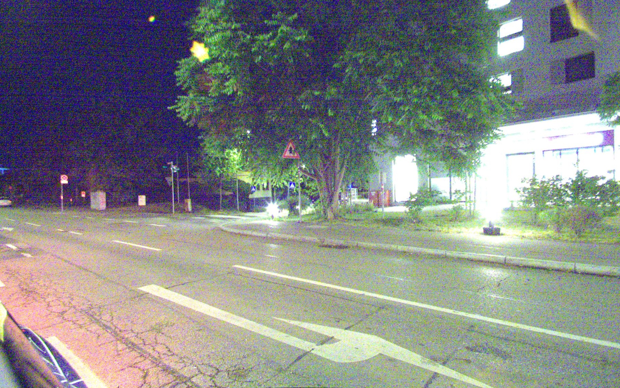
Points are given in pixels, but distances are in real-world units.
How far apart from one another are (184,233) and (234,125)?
4399mm

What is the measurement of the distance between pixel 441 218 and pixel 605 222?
522 centimetres

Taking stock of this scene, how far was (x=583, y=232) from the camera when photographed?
7807 mm

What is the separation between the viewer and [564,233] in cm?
833

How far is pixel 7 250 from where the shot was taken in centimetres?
893

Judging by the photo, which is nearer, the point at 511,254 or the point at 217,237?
the point at 511,254

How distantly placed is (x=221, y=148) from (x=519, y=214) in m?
12.7

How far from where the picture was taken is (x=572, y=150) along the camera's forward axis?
16813mm

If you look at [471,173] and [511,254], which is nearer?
[511,254]

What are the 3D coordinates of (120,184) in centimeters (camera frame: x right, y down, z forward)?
(-1672, -73, 2925)

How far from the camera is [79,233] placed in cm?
1272

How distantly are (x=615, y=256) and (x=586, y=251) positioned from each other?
0.54 m

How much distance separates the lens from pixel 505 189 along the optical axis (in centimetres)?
1892

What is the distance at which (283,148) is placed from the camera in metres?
13.3

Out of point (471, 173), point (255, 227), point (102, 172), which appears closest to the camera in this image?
point (471, 173)

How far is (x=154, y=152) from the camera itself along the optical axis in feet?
101

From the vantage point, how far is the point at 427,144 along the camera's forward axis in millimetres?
11117

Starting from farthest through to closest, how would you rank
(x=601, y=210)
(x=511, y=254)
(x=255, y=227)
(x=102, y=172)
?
(x=102, y=172) > (x=255, y=227) > (x=601, y=210) > (x=511, y=254)

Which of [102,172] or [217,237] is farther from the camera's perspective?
[102,172]

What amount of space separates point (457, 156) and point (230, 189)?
31.5m

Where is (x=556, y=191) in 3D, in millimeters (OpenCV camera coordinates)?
(7652, -47, 9823)

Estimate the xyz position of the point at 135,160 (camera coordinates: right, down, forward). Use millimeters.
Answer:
(-15509, -2858, 29397)

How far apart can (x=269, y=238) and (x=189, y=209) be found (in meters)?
25.6
